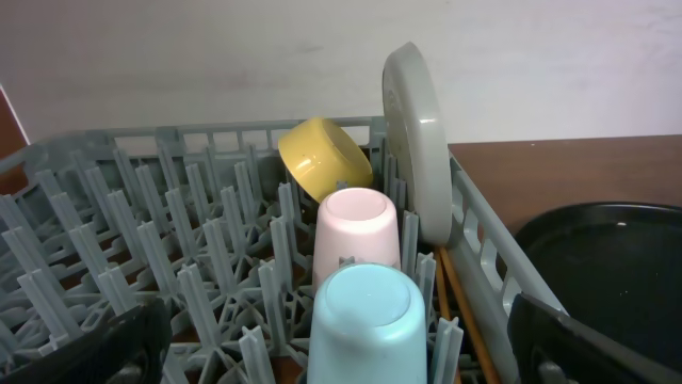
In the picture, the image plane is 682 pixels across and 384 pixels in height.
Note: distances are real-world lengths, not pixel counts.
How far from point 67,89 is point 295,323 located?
56.4 centimetres

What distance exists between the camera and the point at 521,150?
0.59m

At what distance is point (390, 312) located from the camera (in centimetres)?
16.4

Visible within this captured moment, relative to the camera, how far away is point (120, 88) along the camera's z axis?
21.95 inches

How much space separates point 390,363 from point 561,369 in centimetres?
9.4

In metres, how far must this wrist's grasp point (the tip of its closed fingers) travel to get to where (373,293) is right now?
0.08

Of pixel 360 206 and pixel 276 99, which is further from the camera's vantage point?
pixel 276 99

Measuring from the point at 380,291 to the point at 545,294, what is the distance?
91 mm

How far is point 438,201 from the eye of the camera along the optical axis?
25.7 centimetres

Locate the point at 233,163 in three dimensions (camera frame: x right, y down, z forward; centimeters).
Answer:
(-14.2, -3.8, 45.5)

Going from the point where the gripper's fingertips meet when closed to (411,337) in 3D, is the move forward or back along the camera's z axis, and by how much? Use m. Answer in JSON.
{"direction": "forward", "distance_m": 0.065}

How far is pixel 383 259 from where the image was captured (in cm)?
24.5

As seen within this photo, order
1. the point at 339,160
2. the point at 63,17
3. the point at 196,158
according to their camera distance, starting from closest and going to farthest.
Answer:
the point at 339,160, the point at 196,158, the point at 63,17

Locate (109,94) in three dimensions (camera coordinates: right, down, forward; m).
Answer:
(-0.381, -0.161, 0.563)

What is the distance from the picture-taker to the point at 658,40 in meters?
0.55

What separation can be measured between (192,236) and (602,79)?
675 mm

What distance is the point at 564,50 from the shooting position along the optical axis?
55.1cm

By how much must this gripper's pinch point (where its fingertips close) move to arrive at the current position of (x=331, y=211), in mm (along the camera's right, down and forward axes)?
(-6, -20, 151)

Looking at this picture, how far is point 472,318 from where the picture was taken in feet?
0.87

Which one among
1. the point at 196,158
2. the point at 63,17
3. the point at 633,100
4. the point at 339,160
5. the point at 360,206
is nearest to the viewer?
the point at 360,206

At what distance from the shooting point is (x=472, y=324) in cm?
26.2

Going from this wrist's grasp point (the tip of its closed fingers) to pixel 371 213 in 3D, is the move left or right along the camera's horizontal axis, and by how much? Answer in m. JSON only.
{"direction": "right", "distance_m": 0.022}

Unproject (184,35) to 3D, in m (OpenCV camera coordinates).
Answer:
(-0.237, -0.238, 0.520)

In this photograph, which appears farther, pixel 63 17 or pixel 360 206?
pixel 63 17

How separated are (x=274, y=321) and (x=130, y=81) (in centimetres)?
50.0

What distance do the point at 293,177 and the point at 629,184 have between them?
1.555ft

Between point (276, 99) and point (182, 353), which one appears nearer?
point (182, 353)
